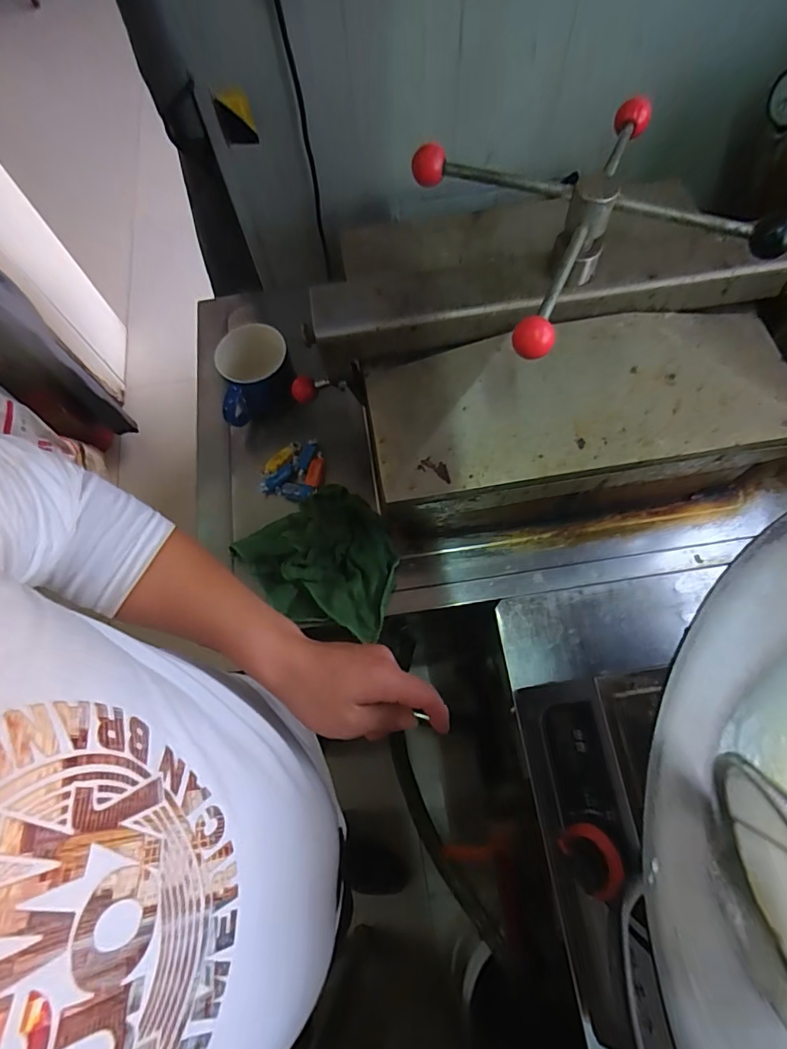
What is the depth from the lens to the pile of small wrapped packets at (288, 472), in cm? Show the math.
Edges: (263, 472), (325, 472)
Physical size across the view ~ 8.5 cm
Size in pixels = 325 - 263 = 62 px
Focal length ~ 490 px
Distance from the camera = focal length * physical size / size in pixels = 490 * 8.5 / 62 = 67.2 cm
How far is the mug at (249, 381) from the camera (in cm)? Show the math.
Edges: (252, 322), (252, 422)
Physical size across the view ~ 14.2 cm
Size in pixels = 422 - 322 = 100 px
Distance from the camera = focal length * physical size / size in pixels = 490 * 14.2 / 100 = 69.6 cm
